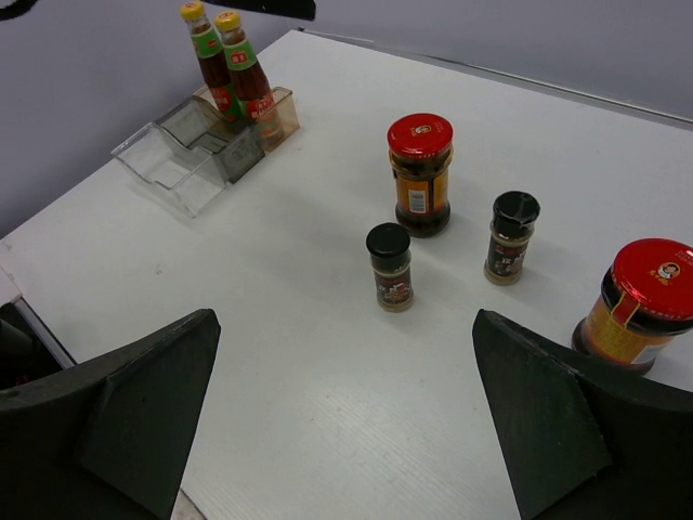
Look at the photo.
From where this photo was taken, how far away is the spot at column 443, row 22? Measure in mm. Roughly 717 millimeters.
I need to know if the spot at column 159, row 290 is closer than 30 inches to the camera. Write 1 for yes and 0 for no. 1
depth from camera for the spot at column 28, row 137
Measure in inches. The spot at column 28, row 137 sits about 25.7 inches away.
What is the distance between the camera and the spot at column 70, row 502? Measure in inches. About 2.9 inches from the camera.
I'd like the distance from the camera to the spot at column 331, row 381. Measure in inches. 16.7 inches.
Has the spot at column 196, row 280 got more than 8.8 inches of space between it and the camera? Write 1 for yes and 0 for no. 1
